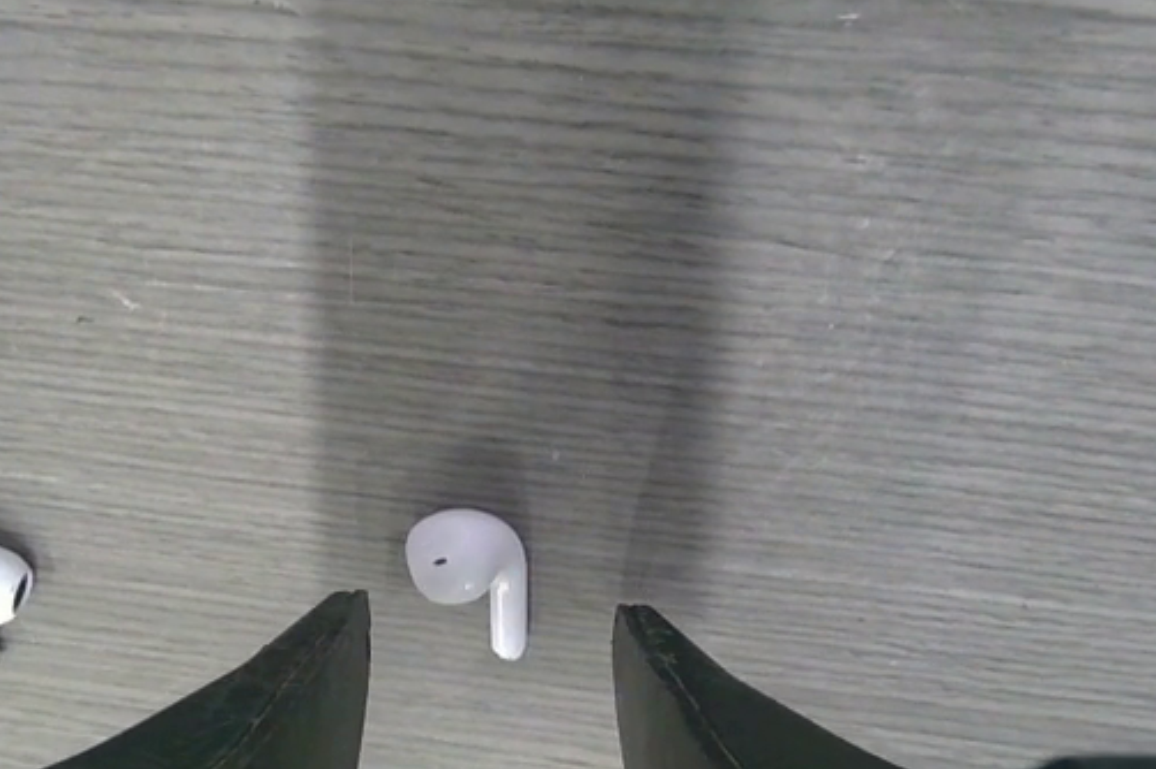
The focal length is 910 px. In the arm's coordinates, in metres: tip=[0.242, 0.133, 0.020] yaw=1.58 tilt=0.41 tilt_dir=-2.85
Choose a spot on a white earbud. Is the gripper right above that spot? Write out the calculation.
White earbud: pixel (466, 556)
Going straight down, the gripper lands at: (489, 609)
Offset right in the image ~ -0.003 m
Offset up in the image ~ 0.012 m
Image right, in the arm's axes = (cos(yaw), sin(yaw)) = (cos(1.58), sin(1.58)) = (-0.009, 1.000)
Image up, in the arm's axes = (-sin(yaw), cos(yaw)) = (-1.000, -0.009)
Move = offset right * image right + offset up * image up = -0.003 * (-0.009, 1.000) + 0.012 * (-1.000, -0.009) = (-0.012, -0.003) m
Target = tip + move = (0.242, 0.133) + (-0.012, -0.003) = (0.230, 0.130) m
Distance to move = sqrt((-0.012)**2 + (-0.003)**2) = 0.012 m
Lined up (within 0.02 m)? 0.012 < 0.02, so yes
